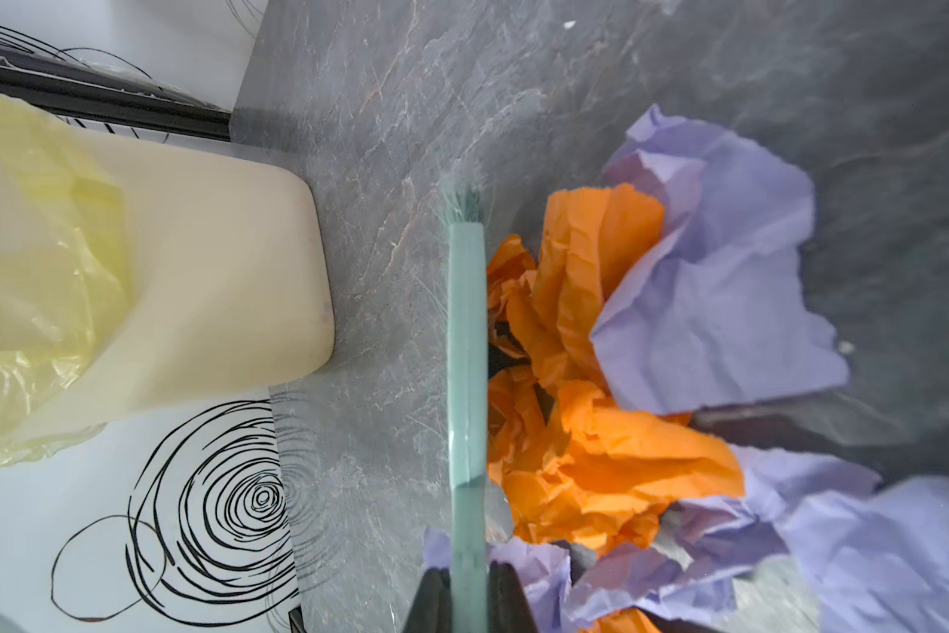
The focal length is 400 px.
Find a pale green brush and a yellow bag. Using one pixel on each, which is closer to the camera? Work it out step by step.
Pale green brush: pixel (465, 424), depth ~ 9.8 cm
Yellow bag: pixel (20, 292), depth ~ 22.4 cm
Depths: 9.8 < 22.4
Closer: pale green brush
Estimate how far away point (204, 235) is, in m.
0.292
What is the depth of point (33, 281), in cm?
22.7
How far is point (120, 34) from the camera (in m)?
0.472
